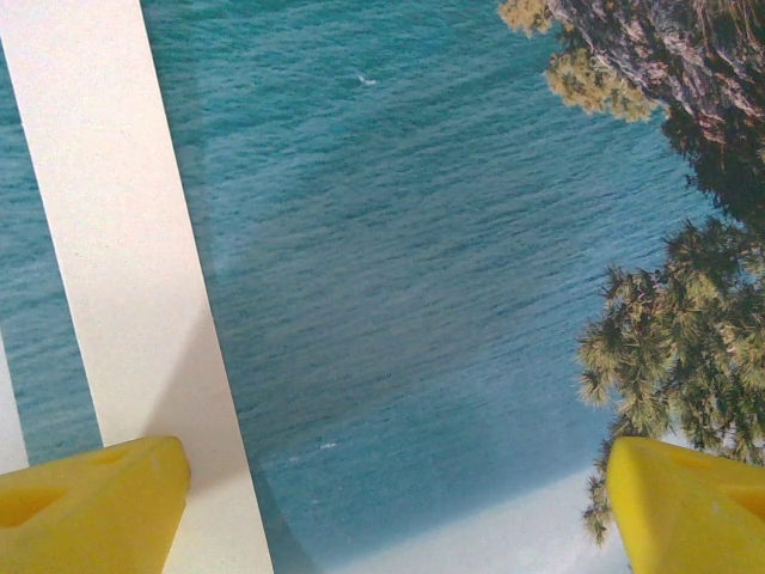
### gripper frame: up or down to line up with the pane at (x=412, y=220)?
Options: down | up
up

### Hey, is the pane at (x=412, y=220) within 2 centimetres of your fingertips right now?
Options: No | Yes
No

